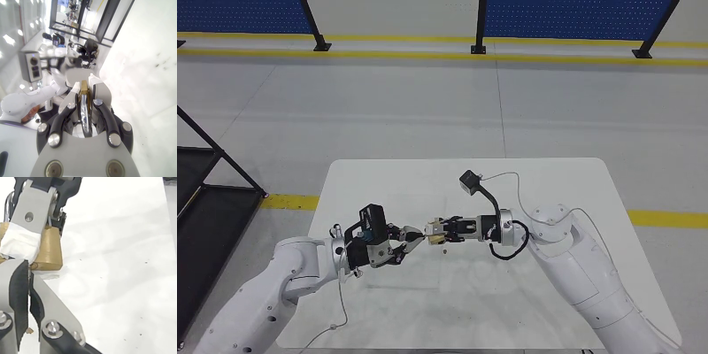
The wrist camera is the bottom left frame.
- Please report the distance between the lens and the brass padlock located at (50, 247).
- The depth is 13.2 centimetres.
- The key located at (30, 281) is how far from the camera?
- Approximately 11.7 centimetres.
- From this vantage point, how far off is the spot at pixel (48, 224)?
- 14.0 centimetres, roughly.
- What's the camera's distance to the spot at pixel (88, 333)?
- The camera is 32.3 centimetres from the spot at pixel (88, 333).
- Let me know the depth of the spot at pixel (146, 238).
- Its depth is about 48.0 centimetres.
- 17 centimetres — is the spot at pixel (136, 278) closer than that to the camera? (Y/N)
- N
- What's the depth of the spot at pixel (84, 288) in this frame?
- I'd estimate 38.1 centimetres.
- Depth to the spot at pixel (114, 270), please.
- Depth: 41.4 centimetres.
